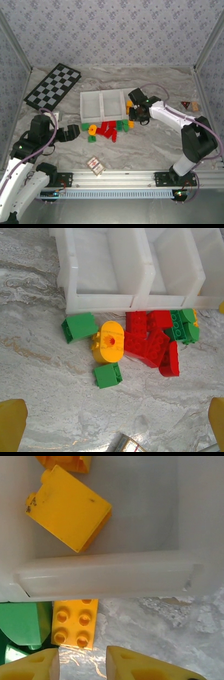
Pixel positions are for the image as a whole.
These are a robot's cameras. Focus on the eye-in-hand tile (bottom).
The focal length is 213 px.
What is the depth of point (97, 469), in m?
0.142
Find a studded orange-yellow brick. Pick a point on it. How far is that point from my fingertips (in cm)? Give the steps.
Where the fingertips would meet: at (83, 657), depth ≈ 9.3 cm
Studded orange-yellow brick: at (74, 623), depth ≈ 15.2 cm
Ahead = object depth - fingertip depth = 15.2 - 9.3 = 5.9 cm
Right of the fingertips ≈ -0.5 cm
Down from the fingertips ≈ -0.3 cm
Straight-line distance = √(ahead² + right² + down²) = √(5.9² + (-0.5)² + (-0.3)²) = 5.9 cm
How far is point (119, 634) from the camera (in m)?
0.159
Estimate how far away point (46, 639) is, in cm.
15.3
